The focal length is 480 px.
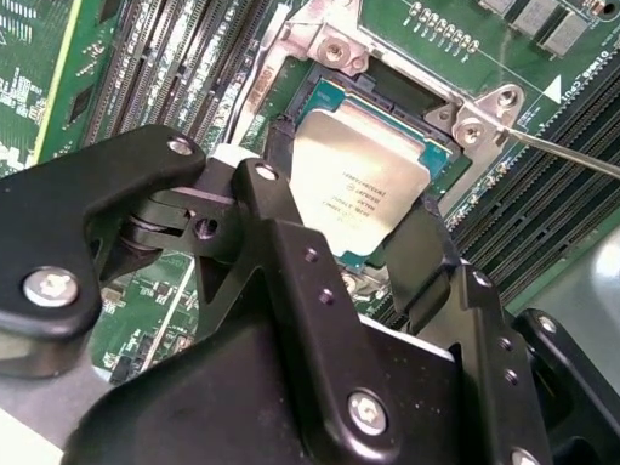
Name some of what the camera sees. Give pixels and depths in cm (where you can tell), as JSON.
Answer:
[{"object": "thin wire locking lever", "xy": [604, 170]}, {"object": "cpu", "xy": [360, 179], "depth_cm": 14.7}]

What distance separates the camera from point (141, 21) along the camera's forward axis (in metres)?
0.13

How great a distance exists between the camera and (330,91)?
0.13 metres

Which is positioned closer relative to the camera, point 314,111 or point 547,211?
point 314,111

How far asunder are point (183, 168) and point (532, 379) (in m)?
0.08

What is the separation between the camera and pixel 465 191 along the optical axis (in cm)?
15.5

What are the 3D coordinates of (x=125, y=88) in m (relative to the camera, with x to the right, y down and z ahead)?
(-0.053, -0.042, 0.136)

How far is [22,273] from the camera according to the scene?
62 mm

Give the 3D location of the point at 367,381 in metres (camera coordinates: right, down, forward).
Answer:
(0.008, 0.021, 0.068)

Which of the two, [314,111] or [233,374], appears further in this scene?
[314,111]

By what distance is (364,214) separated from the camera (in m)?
0.15

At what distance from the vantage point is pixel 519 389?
0.09 metres

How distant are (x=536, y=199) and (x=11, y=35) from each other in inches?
6.50

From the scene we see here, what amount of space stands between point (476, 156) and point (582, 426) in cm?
7.9

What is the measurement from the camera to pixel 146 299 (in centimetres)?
19.3

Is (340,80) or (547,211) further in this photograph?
(547,211)

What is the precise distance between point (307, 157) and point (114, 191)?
7.0 cm

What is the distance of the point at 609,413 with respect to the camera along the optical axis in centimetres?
9.6
